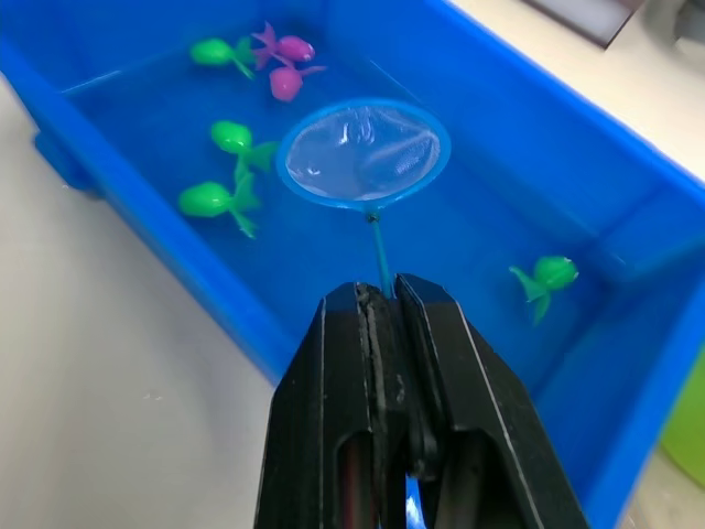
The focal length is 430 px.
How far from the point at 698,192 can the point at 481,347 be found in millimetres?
190

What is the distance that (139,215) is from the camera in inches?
5.62

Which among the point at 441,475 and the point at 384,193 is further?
the point at 384,193

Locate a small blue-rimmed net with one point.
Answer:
(362, 153)

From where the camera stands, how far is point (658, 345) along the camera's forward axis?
0.16 meters

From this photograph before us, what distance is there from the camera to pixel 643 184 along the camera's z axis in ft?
0.67

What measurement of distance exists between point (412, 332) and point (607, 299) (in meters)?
0.20

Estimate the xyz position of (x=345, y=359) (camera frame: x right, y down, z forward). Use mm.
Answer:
(-1, 15, 64)

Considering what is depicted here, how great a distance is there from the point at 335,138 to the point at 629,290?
0.559ft

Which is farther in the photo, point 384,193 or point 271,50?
point 271,50

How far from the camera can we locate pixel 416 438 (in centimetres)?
6.0

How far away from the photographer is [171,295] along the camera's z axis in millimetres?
198

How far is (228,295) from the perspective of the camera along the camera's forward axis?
14.0 centimetres

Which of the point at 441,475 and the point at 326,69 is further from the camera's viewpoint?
the point at 326,69

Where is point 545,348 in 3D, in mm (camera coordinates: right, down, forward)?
(95, 43, 212)

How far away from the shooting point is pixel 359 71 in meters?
0.28

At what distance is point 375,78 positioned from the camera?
0.27 metres

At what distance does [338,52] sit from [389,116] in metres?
0.11
